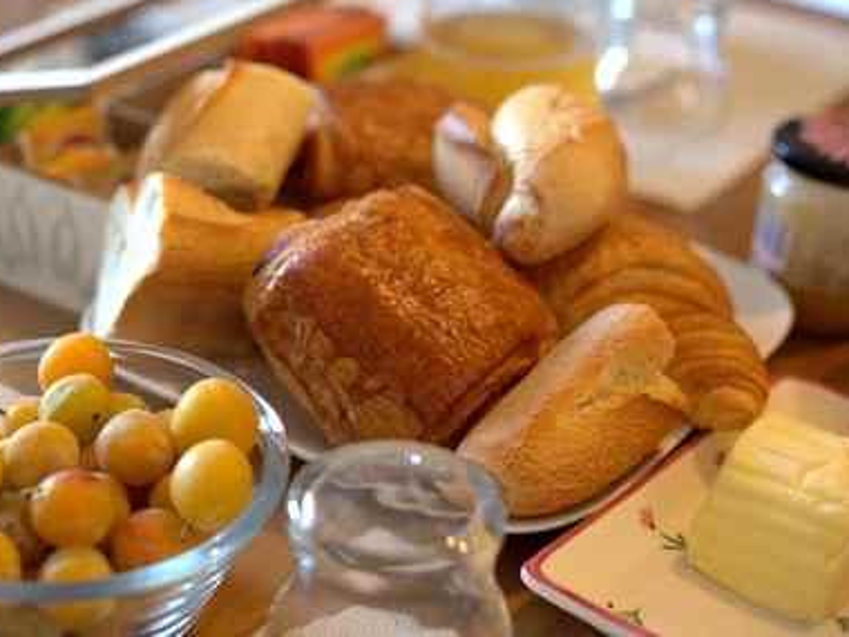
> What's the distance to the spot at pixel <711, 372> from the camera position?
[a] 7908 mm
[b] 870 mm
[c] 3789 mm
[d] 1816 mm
[b] 870 mm
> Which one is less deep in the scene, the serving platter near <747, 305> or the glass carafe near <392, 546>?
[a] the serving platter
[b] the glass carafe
[b] the glass carafe
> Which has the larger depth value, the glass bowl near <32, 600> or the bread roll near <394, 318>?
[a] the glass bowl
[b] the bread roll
[b] the bread roll
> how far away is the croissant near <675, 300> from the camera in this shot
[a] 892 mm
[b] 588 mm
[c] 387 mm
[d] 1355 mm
[a] 892 mm
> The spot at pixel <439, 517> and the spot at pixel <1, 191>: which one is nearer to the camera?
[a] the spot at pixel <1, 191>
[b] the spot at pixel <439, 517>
[b] the spot at pixel <439, 517>
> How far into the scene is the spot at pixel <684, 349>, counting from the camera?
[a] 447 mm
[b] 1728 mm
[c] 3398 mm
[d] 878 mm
[d] 878 mm
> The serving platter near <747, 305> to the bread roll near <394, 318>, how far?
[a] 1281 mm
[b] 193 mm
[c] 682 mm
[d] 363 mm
[b] 193 mm
